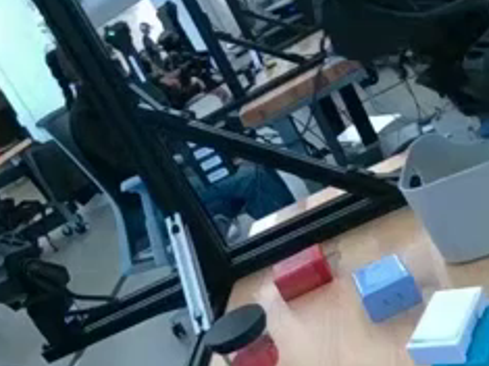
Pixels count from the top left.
Q1. Starting at the blue block at (383, 281) in the picture, which direction, right or left, leads horizontally to the red block at (304, 273)?
A1. left

Q2. Which way, left or right in the camera view, would the red block at (304, 273) need to slide to close the horizontal gap with the blue block at (383, 281)?
A2. right

